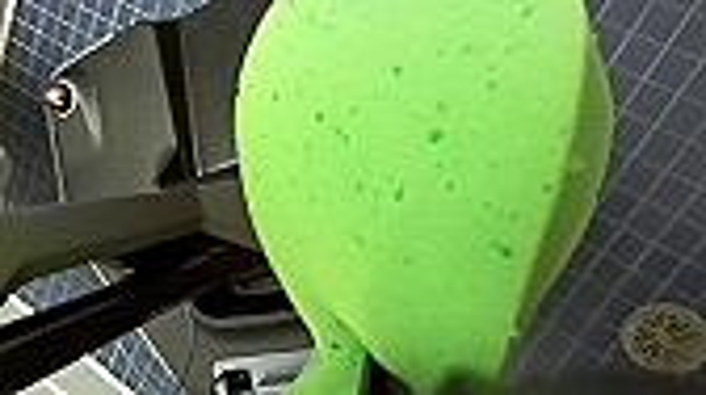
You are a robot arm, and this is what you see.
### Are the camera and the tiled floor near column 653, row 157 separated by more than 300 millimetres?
yep

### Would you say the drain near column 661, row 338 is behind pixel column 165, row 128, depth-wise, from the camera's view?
yep

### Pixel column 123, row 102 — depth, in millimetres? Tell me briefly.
Pixel column 123, row 102 is at a depth of 505 millimetres.

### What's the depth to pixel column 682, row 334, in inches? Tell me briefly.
Measured from the camera, pixel column 682, row 334 is 23.6 inches away.

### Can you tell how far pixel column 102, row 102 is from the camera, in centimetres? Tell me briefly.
Pixel column 102, row 102 lies at roughly 51.8 centimetres from the camera.

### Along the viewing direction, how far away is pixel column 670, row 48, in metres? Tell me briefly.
Along the camera's viewing axis, pixel column 670, row 48 is 0.543 metres out.

